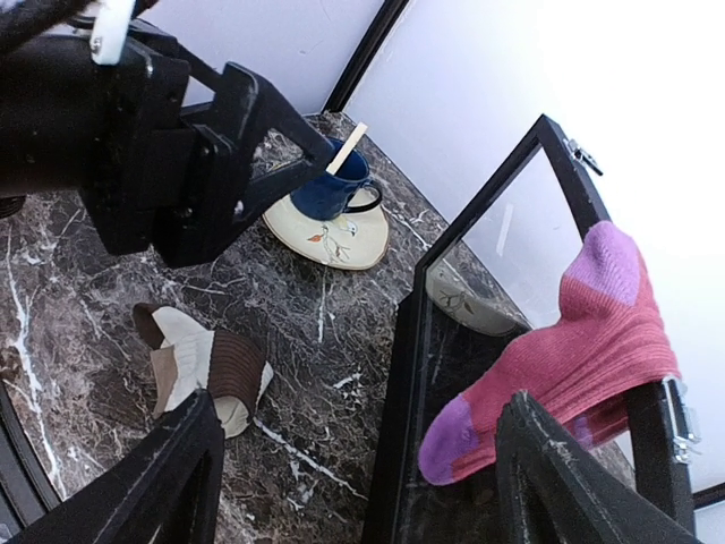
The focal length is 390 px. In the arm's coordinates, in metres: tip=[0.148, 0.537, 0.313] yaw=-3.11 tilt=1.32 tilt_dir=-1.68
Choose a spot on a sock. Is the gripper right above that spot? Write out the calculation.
Sock: pixel (607, 345)
Going straight down, the gripper lands at: (194, 494)
Offset right in the image ~ 0.124 m
Offset up in the image ~ 0.040 m
Image right, in the arm's axes = (cos(yaw), sin(yaw)) = (cos(-3.11), sin(-3.11)) = (-1.000, -0.032)
Image up, in the arm's axes = (-sin(yaw), cos(yaw)) = (0.032, -1.000)
Move = offset right * image right + offset up * image up = 0.124 * (-1.000, -0.032) + 0.040 * (0.032, -1.000) = (-0.123, -0.044) m
New position = tip + move = (0.148, 0.537) + (-0.123, -0.044) = (0.025, 0.493) m
Length of the move = sqrt((-0.123)**2 + (-0.044)**2) = 0.131 m
Lined up (within 0.02 m)? 0.131 >= 0.02, so no
